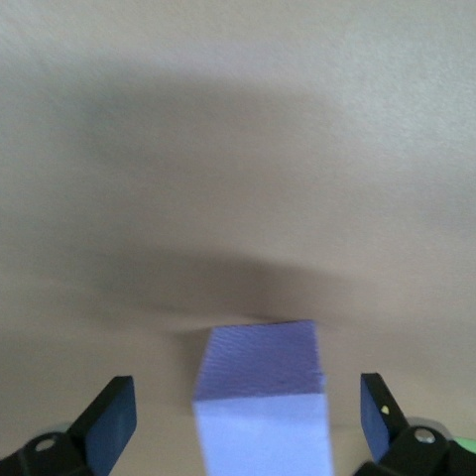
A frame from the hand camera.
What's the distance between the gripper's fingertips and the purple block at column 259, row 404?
About 0.6 in
